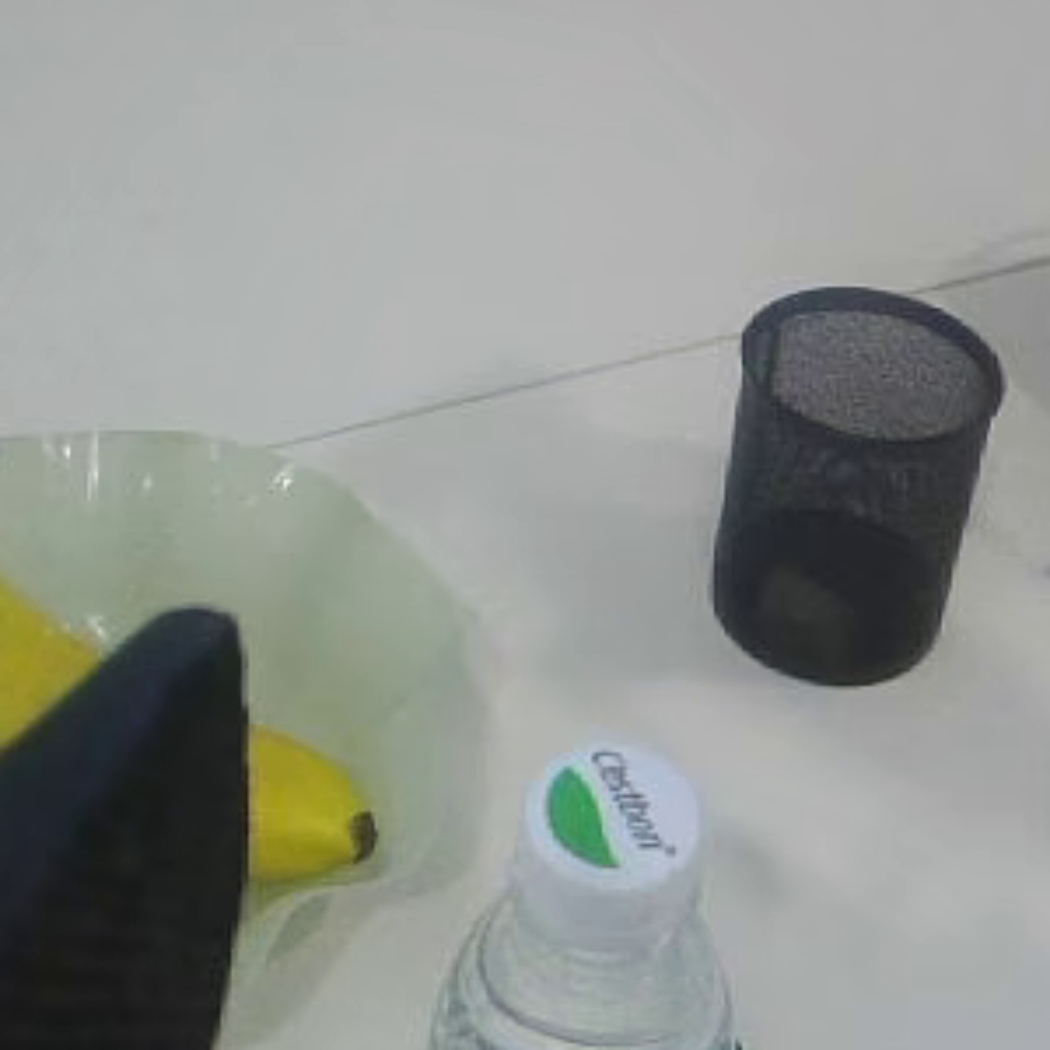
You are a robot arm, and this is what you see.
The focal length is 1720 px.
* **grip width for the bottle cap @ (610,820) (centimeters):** 3
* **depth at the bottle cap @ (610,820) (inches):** 12
